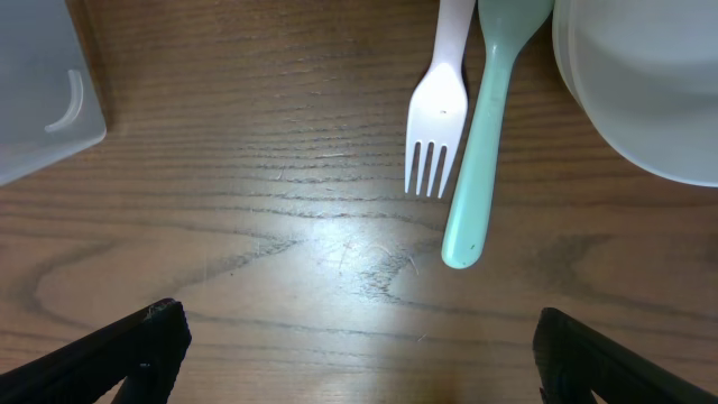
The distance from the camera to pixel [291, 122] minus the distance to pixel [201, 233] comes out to -3.0 centimetres.
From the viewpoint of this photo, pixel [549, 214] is 18.0 centimetres away.
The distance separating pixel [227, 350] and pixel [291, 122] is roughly 16.0 centimetres.
